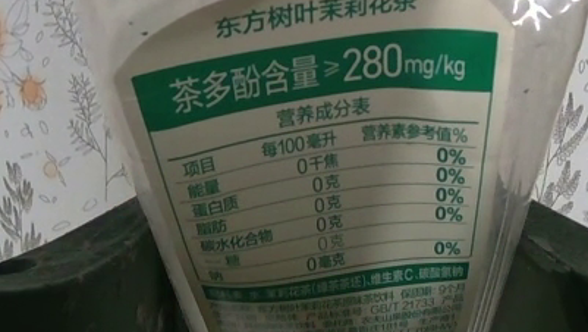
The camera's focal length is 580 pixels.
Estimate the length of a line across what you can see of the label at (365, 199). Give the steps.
Actual size ≈ 4.3 cm
Opposite edges: (159, 199), (493, 199)
Apparent size = 493 - 159 = 334 px
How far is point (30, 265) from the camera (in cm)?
7.4
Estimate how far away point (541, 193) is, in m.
0.287
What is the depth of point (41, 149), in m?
0.349
